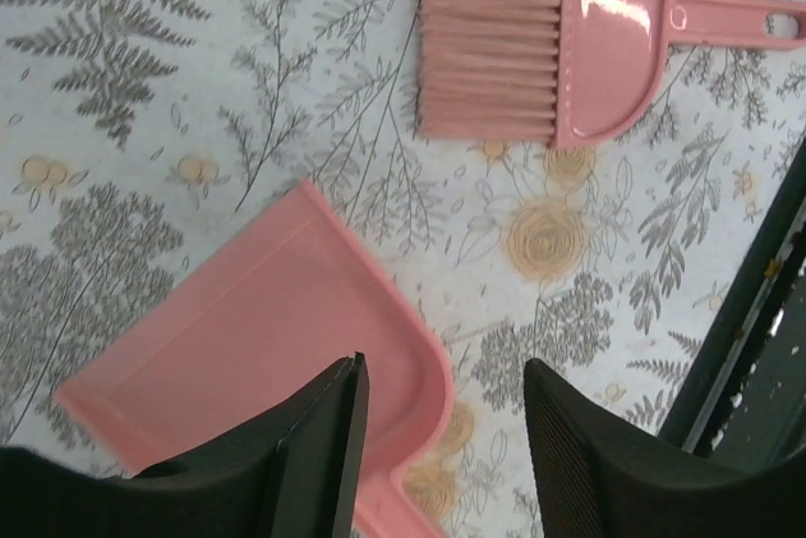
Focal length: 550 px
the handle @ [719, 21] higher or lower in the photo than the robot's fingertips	Higher
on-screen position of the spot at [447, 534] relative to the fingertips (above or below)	Below
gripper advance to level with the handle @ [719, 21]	0.186 m
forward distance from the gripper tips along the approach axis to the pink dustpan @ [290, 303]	0.078 m
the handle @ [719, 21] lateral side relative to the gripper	Right
